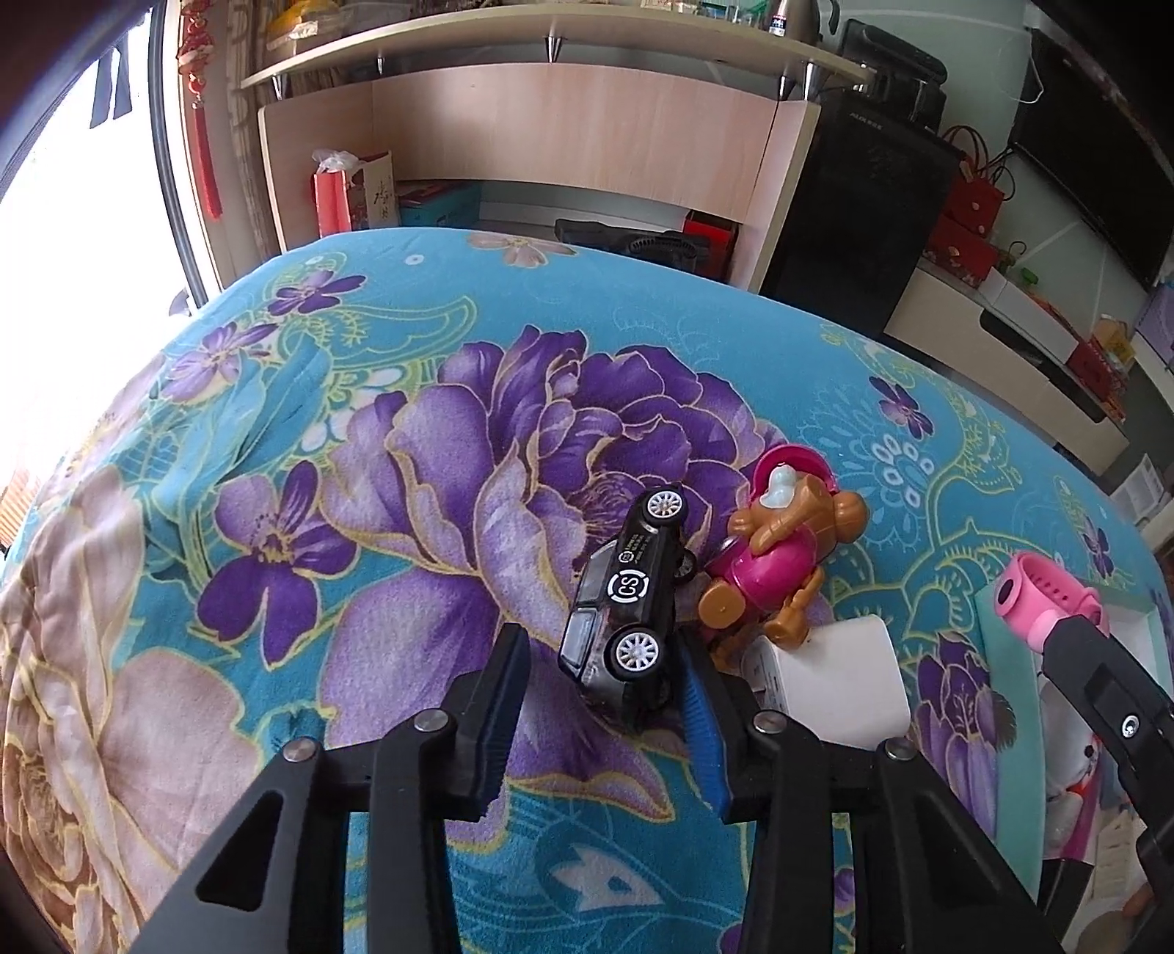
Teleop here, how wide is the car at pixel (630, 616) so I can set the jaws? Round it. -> approximately 3 cm
